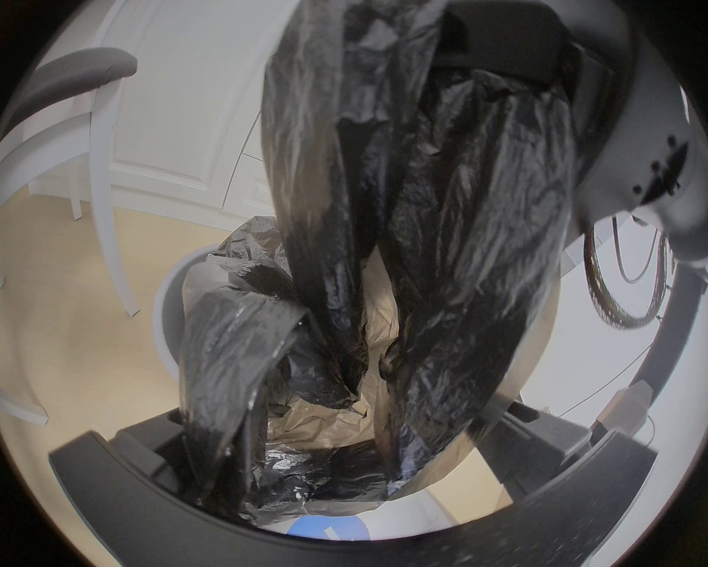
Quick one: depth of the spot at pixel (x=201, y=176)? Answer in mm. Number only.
358
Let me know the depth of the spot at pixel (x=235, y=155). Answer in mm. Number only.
354
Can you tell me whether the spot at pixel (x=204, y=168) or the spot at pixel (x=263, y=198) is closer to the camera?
spot at pixel (x=204, y=168)
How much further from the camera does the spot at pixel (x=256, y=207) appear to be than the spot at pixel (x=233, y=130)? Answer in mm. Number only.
192
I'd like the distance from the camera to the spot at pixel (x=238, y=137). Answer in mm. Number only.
323
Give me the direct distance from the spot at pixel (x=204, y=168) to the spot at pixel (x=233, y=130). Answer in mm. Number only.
121
